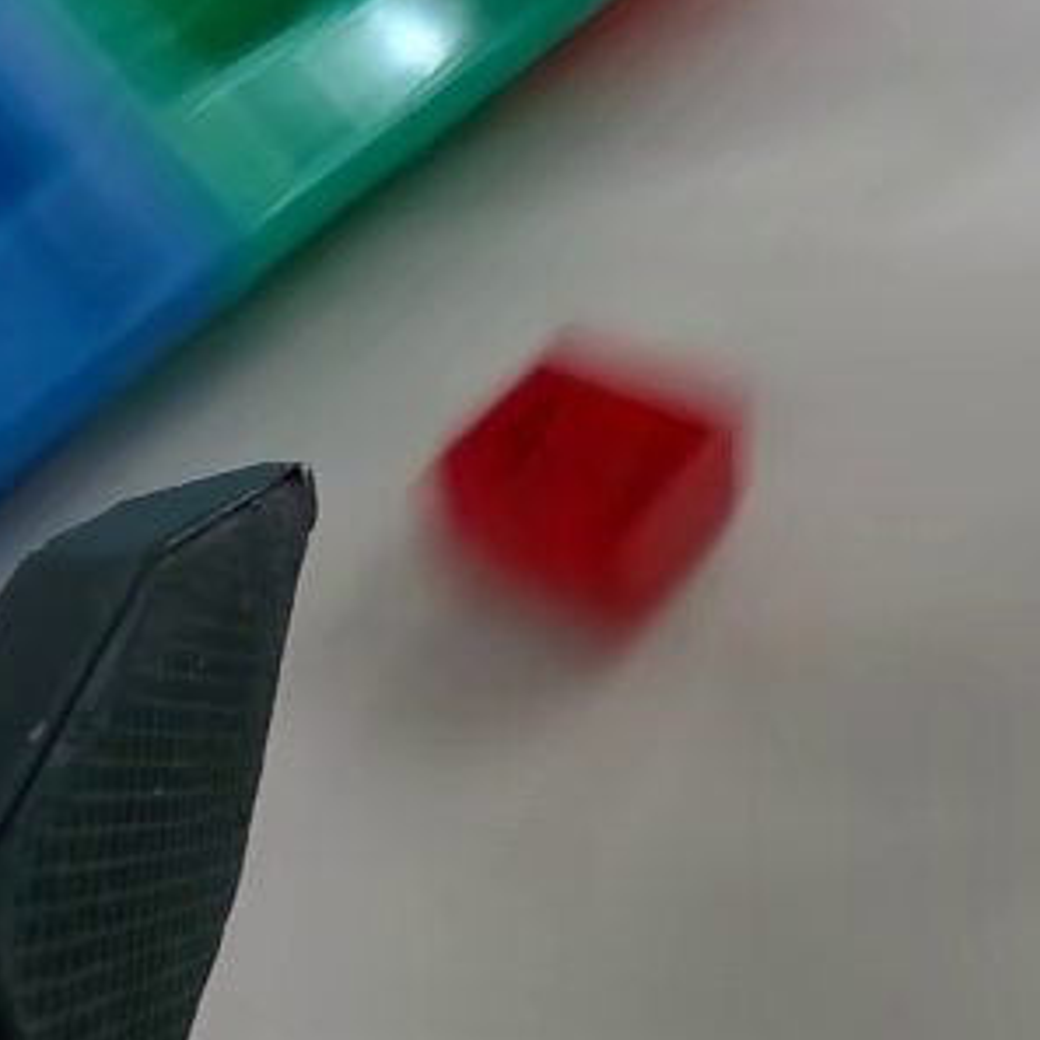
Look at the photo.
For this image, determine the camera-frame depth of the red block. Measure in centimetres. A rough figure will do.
18 centimeters

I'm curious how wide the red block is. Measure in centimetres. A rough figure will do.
3 centimeters

